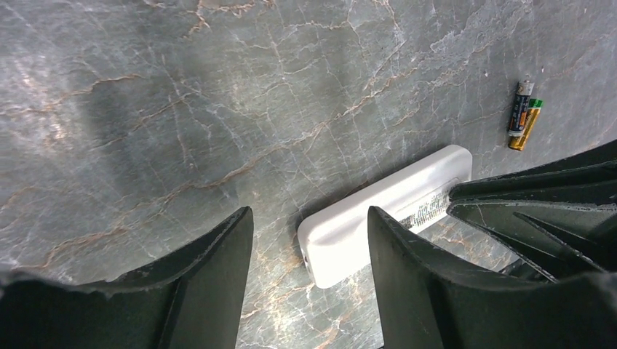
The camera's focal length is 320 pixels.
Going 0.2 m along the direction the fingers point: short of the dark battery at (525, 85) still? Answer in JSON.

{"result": false}

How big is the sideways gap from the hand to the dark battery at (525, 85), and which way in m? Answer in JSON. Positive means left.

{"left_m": -0.161}

